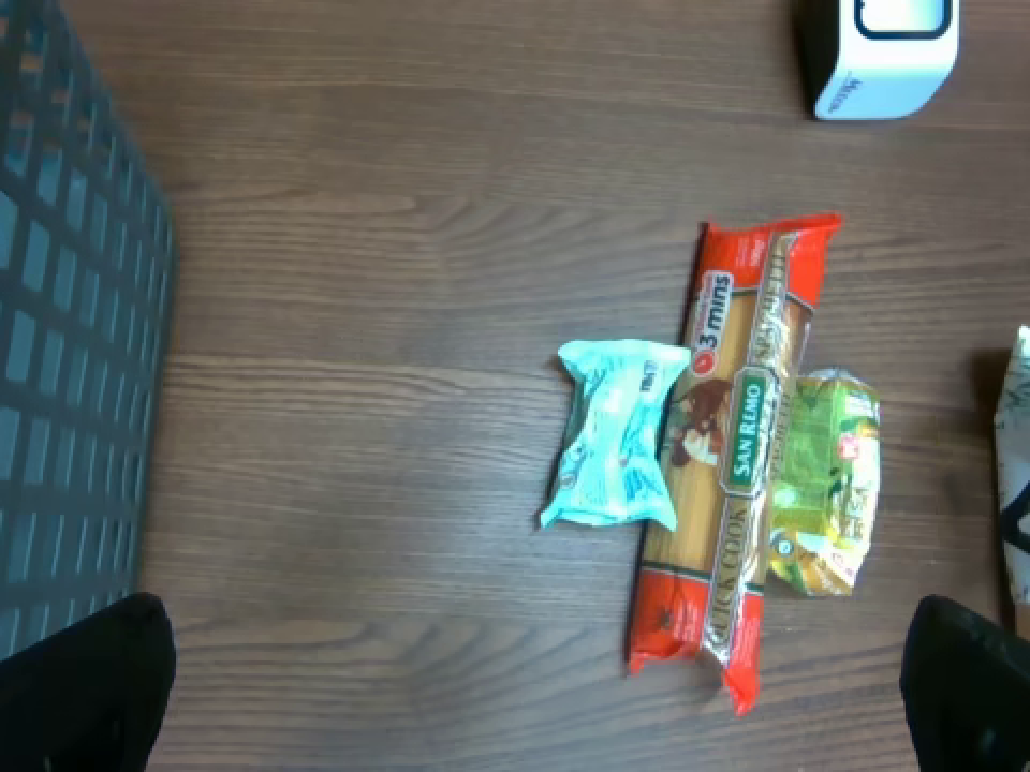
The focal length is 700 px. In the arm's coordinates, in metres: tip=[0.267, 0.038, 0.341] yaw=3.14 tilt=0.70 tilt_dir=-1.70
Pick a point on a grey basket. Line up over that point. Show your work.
Grey basket: at (5, 217)
Going straight down, the gripper lands at: (466, 575)
Gap right in the image: about -0.177 m
Gap up in the image: about 0.131 m
Image right, in the arm's axes = (cos(yaw), sin(yaw)) = (cos(3.14), sin(3.14)) = (-1.000, 0.002)
Image up, in the arm's axes = (-sin(yaw), cos(yaw)) = (-0.002, -1.000)
Move = gap right * image right + gap up * image up = -0.177 * (-1.000, 0.002) + 0.131 * (-0.002, -1.000) = (0.177, -0.131) m
New position = tip + move = (0.267, 0.038) + (0.177, -0.131) = (0.444, -0.093) m
Distance to move = sqrt(0.177^2 + (-0.131)^2) = 0.220 m
Lined up to begin with (within 0.02 m)? 0.220 >= 0.02, so no
